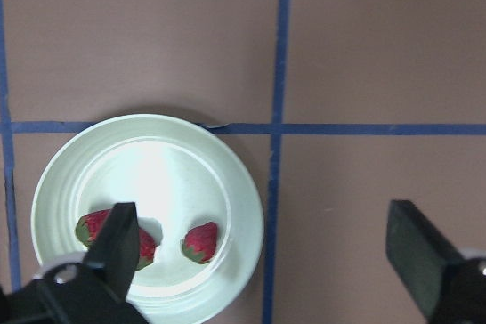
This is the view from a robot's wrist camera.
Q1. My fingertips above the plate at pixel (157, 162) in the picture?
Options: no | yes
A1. no

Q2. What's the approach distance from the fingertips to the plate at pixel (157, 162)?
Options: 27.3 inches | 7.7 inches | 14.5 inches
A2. 7.7 inches

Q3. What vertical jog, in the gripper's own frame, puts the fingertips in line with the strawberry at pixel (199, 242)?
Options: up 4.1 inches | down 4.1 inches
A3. down 4.1 inches

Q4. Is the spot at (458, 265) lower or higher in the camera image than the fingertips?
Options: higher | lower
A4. lower

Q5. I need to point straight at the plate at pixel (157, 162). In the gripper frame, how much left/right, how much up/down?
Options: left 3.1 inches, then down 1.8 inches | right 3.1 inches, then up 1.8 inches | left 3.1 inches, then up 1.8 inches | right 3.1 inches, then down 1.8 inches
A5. left 3.1 inches, then down 1.8 inches

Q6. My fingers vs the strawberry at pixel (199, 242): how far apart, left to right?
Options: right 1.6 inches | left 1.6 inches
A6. left 1.6 inches

